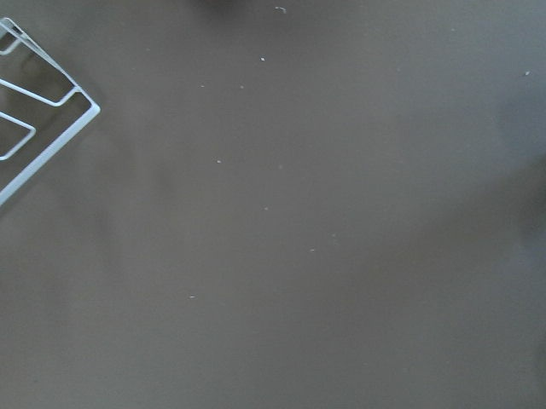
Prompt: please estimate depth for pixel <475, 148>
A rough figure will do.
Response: 15 inches

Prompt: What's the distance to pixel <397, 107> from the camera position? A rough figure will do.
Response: 15 inches

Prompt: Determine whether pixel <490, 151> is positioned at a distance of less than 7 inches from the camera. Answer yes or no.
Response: no

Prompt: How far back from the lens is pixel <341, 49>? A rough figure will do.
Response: 16 inches

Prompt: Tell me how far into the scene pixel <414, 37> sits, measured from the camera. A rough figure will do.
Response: 16 inches

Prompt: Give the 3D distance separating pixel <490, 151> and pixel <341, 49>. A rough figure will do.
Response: 7 inches

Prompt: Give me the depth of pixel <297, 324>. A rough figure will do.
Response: 15 inches

